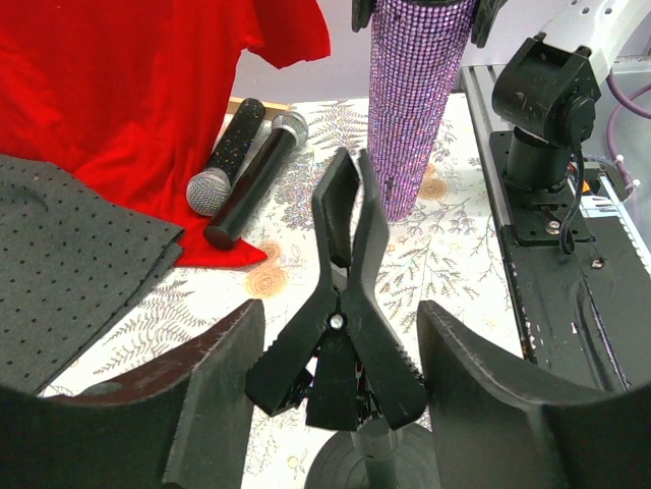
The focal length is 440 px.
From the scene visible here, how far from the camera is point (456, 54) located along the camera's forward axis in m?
0.18

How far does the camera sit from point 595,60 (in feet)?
1.20

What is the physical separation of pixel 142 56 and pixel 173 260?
24.6cm

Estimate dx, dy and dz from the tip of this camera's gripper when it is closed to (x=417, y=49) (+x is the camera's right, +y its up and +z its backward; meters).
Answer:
(0.031, 0.099, -0.025)

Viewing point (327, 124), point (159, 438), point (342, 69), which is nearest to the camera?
point (159, 438)

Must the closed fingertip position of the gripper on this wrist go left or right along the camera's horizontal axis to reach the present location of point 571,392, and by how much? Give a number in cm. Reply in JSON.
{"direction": "right", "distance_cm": 3.3}

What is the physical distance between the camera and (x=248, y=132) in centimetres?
61.4

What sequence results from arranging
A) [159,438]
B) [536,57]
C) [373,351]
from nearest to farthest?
[159,438]
[373,351]
[536,57]

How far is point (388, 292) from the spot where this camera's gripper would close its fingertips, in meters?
0.27

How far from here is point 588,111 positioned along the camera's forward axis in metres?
0.38

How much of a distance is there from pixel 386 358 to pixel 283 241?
37.7 cm

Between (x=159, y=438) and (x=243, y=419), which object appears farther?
(x=243, y=419)

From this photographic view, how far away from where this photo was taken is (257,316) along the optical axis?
13.6 cm

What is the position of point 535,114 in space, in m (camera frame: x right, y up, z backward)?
(0.190, 0.117, -0.384)

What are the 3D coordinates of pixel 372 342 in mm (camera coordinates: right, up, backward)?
(13, -26, -114)

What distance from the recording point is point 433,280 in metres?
0.41

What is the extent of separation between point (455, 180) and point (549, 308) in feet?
0.65

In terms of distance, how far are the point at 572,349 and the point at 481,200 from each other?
0.651 feet

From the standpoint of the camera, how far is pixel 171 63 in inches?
19.60

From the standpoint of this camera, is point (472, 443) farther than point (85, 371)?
No

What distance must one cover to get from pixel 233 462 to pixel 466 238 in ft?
1.26

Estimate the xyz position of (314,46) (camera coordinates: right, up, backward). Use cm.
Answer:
(-1.1, 22.0, -48.9)

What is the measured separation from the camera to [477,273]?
16.29 inches

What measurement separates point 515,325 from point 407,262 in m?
0.12

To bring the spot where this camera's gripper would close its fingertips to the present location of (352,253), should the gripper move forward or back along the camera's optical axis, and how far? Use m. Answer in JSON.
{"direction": "back", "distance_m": 0.024}

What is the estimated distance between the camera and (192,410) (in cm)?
7.8

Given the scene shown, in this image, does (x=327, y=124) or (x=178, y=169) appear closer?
(x=178, y=169)
